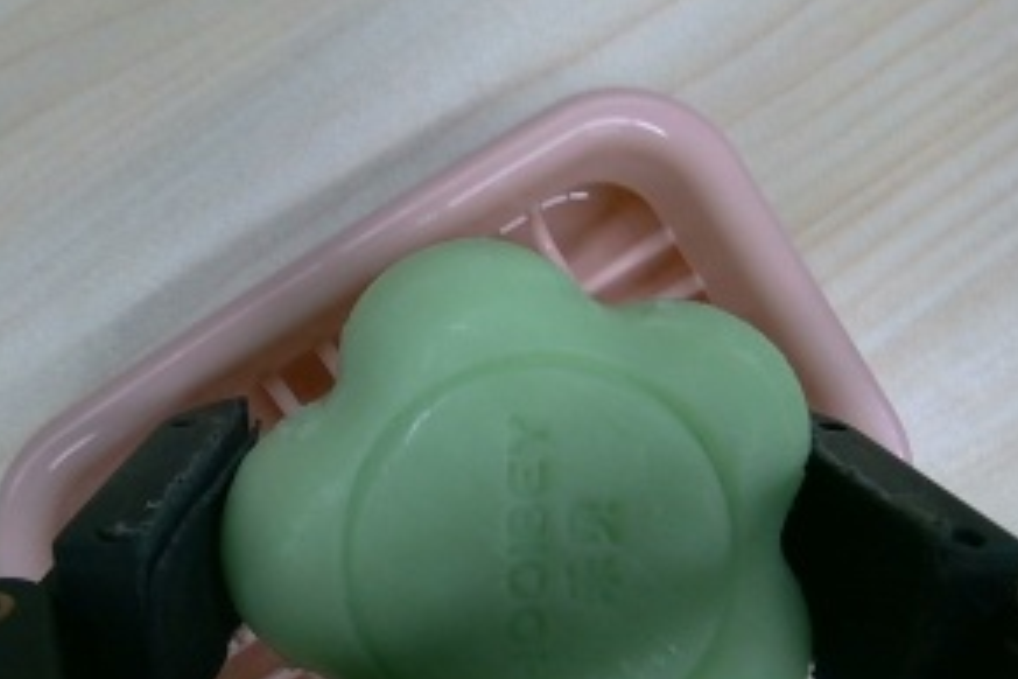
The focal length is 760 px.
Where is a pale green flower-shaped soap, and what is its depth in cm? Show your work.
Location: (505, 516)
Edges: (225, 532), (778, 532)
Size in pixels = 778 − 225 = 553 px
True size ≈ 5.6 cm
Depth = focal length × true size ÷ size in pixels = 760 × 5.6 ÷ 553 = 7.7 cm
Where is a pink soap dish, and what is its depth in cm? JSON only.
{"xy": [613, 183], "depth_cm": 12.6}
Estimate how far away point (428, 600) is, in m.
0.072
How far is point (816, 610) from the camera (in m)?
0.081
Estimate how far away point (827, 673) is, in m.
0.079
